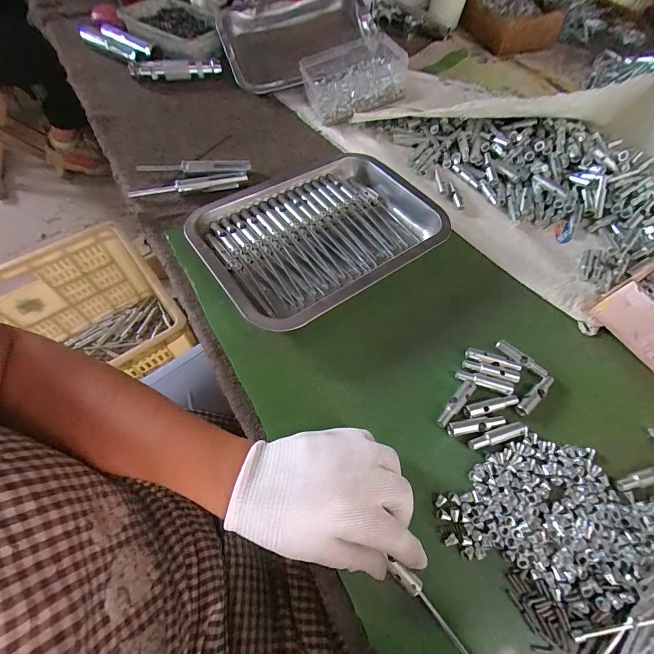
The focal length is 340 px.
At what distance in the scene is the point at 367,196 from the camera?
0.439 metres

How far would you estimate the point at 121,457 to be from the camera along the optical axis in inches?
9.86

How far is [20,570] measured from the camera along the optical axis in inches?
6.37

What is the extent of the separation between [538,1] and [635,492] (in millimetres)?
963

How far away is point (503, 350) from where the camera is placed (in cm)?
34.0

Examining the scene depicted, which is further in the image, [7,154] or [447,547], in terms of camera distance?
[7,154]

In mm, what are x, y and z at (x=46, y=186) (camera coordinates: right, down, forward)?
(-1006, -505, 1234)

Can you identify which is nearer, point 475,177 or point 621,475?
point 621,475

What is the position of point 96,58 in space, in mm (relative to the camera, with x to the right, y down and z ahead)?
(-403, -468, 600)

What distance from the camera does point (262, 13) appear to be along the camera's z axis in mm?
570

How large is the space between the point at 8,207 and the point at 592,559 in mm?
1728

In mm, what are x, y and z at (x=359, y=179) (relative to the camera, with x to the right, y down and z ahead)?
(43, -194, 451)

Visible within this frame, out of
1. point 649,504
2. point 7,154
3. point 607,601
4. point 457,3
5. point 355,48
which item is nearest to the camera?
point 607,601

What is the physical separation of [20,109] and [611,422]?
1.815 meters

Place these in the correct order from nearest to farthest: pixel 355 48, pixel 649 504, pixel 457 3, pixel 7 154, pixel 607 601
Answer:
pixel 607 601 < pixel 649 504 < pixel 355 48 < pixel 457 3 < pixel 7 154

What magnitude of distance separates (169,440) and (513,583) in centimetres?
27.1

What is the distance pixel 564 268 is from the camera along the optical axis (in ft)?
1.326

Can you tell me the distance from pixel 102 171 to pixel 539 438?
1.482 metres

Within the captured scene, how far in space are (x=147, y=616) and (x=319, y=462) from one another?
14.8 cm

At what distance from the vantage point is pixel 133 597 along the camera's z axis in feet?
0.719

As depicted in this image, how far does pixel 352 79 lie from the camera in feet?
1.730

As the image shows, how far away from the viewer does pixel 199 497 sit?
23.8cm

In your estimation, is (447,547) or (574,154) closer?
(447,547)
